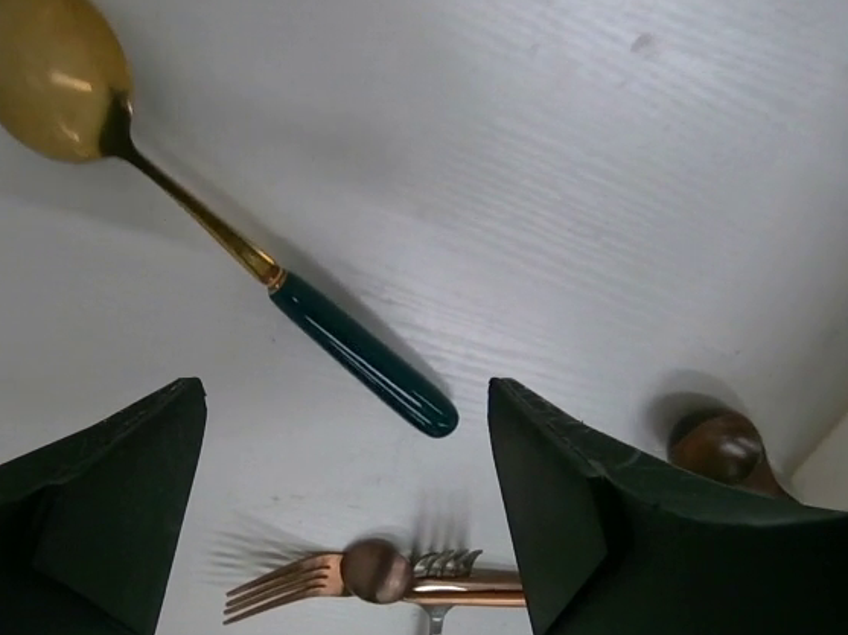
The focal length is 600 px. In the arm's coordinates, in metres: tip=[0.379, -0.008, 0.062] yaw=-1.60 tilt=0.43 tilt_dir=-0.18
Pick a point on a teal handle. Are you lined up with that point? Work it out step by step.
Teal handle: at (349, 343)
Spot straight below the gripper: (336, 319)
Gap right in the picture ~ 0.004 m
Gap up in the picture ~ -0.008 m
Picture right, in the arm's axes = (cos(yaw), sin(yaw)) = (cos(-1.60), sin(-1.60)) = (-0.029, -1.000)
Picture up, in the arm's axes = (-sin(yaw), cos(yaw)) = (1.000, -0.029)
Move = gap right * picture right + gap up * picture up = 0.004 * (-0.029, -1.000) + (-0.008) * (1.000, -0.029) = (-0.008, -0.004) m
New position = tip + move = (0.379, -0.008) + (-0.008, -0.004) = (0.371, -0.012) m
Length of the move = sqrt((-0.008)**2 + (-0.004)**2) = 0.009 m
Lined up (within 0.02 m)? 0.009 < 0.02, so yes
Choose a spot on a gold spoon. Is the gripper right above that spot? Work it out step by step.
Gold spoon: at (51, 72)
Spot straight below the gripper: (336, 319)
Gap right in the picture ~ -0.065 m
Gap up in the picture ~ 0.072 m
Picture right, in the arm's axes = (cos(yaw), sin(yaw)) = (cos(-1.60), sin(-1.60)) = (-0.029, -1.000)
Picture up, in the arm's axes = (-sin(yaw), cos(yaw)) = (1.000, -0.029)
Move = gap right * picture right + gap up * picture up = -0.065 * (-0.029, -1.000) + 0.072 * (1.000, -0.029) = (0.074, 0.063) m
New position = tip + move = (0.379, -0.008) + (0.074, 0.063) = (0.453, 0.055) m
Length of the move = sqrt(0.074**2 + 0.063**2) = 0.097 m
Lined up (within 0.02 m)? 0.097 >= 0.02, so no
